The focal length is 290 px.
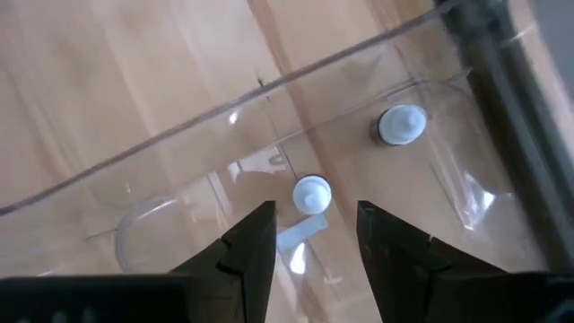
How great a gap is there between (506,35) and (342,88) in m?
0.082

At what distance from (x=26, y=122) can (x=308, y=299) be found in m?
0.206

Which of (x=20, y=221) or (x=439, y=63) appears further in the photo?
(x=20, y=221)

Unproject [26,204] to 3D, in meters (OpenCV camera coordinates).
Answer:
(-0.169, 0.027, 0.183)

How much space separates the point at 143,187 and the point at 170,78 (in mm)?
69

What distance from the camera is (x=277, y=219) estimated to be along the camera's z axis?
6.76 inches

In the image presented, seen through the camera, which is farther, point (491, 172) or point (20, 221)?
point (20, 221)

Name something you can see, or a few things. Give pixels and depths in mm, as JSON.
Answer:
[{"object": "bin", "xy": [162, 152], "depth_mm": 175}]

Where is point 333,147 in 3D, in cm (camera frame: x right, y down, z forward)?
(2.4, -0.8, 16.7)

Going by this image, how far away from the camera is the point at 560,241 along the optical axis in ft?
0.488

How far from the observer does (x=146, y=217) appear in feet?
0.583

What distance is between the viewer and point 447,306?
0.177ft

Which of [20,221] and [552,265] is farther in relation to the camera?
[20,221]

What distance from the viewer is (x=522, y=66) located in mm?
139

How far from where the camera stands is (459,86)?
0.160 meters

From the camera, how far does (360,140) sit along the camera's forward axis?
0.545 ft

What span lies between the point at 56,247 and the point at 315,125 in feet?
0.593

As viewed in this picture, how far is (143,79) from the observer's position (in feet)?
0.571
